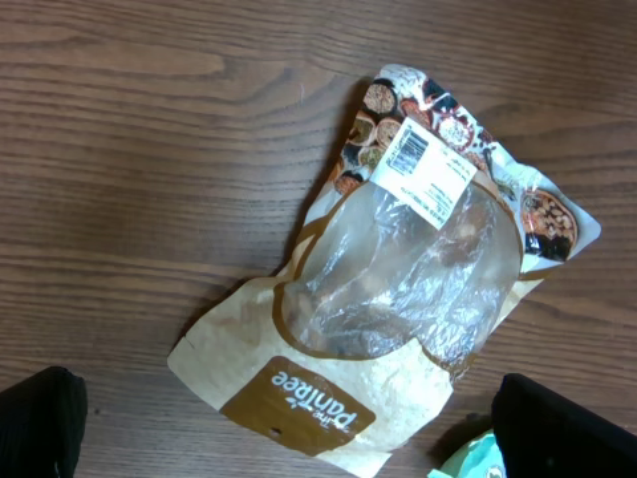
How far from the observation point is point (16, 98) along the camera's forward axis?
0.231 metres

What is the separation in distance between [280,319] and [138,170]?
4.74 inches

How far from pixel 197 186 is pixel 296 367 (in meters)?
0.118

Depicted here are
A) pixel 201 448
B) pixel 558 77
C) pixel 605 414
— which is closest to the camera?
pixel 201 448

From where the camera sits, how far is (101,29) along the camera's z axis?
9.29 inches

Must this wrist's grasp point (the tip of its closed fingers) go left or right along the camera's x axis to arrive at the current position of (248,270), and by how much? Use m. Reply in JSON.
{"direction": "left", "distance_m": 0.035}

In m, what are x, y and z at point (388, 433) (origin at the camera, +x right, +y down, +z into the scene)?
(0.038, 0.107, 0.240)

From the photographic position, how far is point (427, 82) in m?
0.232

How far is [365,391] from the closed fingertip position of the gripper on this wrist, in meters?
0.144

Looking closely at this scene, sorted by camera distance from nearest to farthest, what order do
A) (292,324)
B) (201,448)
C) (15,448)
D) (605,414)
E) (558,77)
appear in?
(15,448)
(292,324)
(201,448)
(558,77)
(605,414)

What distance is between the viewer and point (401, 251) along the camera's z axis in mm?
223

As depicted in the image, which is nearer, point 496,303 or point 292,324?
point 292,324

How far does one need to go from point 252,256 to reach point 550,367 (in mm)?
215

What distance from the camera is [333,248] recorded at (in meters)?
0.223

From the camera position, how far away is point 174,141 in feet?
0.813

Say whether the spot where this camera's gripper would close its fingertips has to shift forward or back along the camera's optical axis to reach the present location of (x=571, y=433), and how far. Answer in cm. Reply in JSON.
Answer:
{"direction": "back", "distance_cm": 2.1}

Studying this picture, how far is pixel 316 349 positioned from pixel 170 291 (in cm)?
9.7

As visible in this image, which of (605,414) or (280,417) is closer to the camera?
(280,417)

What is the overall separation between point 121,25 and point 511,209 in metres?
0.242

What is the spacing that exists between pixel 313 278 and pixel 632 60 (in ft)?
0.843

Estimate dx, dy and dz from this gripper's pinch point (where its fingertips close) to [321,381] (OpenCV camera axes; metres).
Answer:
(0.010, 0.040, 0.130)

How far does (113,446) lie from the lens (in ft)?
0.839

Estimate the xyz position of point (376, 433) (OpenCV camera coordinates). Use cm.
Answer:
(3.1, 10.7, 23.9)

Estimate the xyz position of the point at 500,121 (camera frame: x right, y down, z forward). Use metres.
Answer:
(0.115, -0.074, 0.282)

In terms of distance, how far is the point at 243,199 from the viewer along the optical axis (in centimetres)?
25.7

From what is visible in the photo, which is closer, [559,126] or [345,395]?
[345,395]

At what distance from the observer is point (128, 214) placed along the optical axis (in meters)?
0.246
